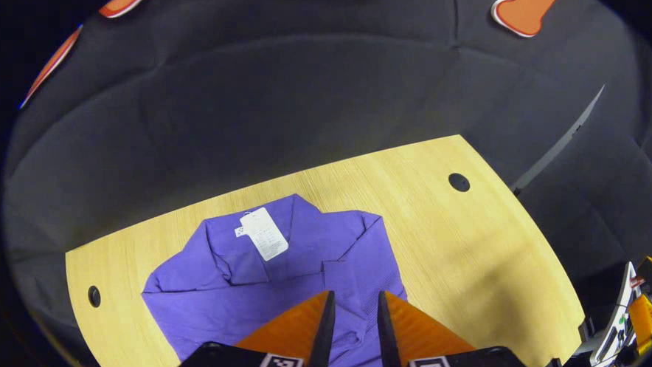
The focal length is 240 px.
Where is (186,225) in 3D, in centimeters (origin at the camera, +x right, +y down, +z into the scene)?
(-28.0, 8.6, 40.5)

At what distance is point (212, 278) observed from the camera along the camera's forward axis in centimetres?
33.5

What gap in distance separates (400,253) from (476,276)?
167mm

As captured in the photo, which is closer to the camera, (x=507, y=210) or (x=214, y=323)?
(x=214, y=323)

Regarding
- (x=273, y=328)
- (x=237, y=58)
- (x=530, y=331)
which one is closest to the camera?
(x=273, y=328)

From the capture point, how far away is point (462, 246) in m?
0.388

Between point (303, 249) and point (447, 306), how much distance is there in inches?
10.84

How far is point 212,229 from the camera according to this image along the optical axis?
0.389 metres

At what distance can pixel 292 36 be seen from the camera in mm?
176

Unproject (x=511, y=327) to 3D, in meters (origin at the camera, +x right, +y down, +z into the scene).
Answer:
(0.356, 0.312, 0.266)

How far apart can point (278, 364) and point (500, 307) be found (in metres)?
0.466

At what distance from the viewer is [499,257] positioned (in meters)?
0.370

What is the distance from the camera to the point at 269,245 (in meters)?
0.380

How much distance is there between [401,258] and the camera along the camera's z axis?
0.374 meters

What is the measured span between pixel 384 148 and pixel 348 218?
222 mm

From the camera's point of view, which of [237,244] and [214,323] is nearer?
[214,323]

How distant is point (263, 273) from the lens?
348 millimetres

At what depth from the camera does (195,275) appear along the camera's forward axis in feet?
1.105

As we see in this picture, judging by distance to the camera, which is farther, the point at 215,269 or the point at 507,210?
the point at 507,210

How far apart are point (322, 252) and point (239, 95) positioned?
29.3 cm

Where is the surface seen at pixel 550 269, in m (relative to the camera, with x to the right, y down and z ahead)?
(0.552, 0.226, 0.344)

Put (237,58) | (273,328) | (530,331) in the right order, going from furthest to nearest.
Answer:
(530,331)
(237,58)
(273,328)

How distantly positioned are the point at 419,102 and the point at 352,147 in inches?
6.52
